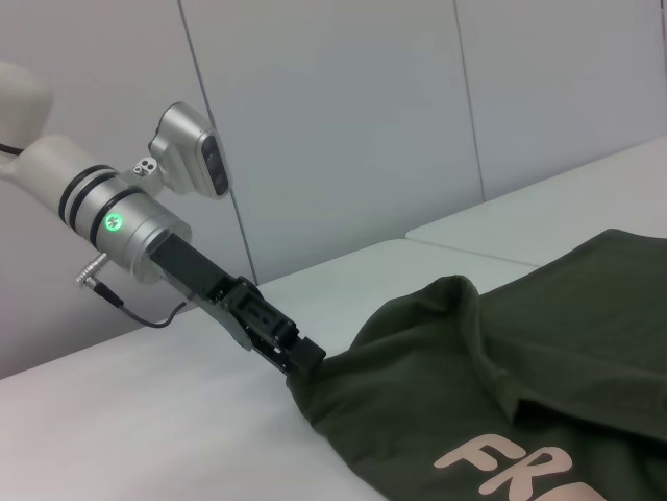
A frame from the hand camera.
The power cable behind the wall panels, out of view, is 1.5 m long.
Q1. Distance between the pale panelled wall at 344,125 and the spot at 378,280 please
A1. Around 25.3 cm

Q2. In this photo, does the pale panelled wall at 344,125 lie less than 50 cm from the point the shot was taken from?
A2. Nope

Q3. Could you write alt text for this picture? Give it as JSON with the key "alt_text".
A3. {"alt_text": "A robot arm with a black gripper at the edge of a dark fabric item with pale lettering, lying on a white surface."}

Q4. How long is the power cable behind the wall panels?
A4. The power cable behind the wall panels is 1.5 m long.

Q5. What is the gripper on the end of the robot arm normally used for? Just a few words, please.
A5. Grasping and holding objects

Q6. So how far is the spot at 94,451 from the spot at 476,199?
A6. Around 69.8 cm

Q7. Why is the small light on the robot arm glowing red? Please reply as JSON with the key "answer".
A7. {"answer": "The light isn't red; it's glowing green. The photo doesn't show why it's lit."}

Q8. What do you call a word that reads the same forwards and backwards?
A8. A word that reads the same forwards and backwards is called a palindrome.

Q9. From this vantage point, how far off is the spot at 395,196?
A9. Around 94.4 cm

